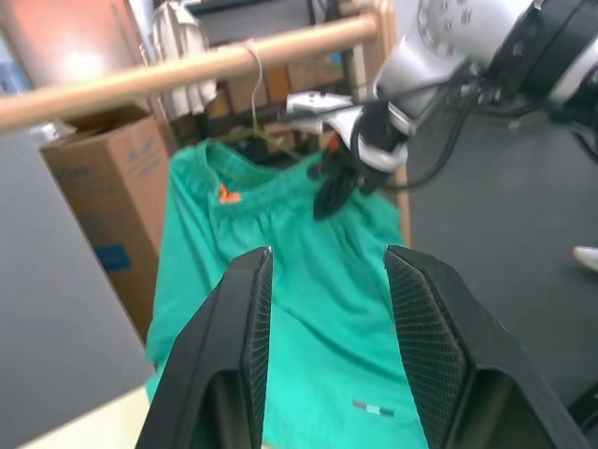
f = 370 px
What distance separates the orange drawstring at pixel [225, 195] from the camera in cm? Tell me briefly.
Depth: 38 cm.
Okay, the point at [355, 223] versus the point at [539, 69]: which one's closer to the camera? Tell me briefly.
The point at [539, 69] is in front.
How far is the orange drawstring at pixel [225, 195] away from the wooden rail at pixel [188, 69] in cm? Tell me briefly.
12 cm or so.
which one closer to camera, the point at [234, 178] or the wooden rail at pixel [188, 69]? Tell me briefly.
the wooden rail at pixel [188, 69]
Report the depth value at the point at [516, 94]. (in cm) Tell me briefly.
Depth: 25 cm.
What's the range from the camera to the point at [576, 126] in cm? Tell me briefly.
I'd estimate 26 cm.
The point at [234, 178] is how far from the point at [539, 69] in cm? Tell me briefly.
Around 28 cm.
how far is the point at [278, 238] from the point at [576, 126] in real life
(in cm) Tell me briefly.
Somewhere around 27 cm.
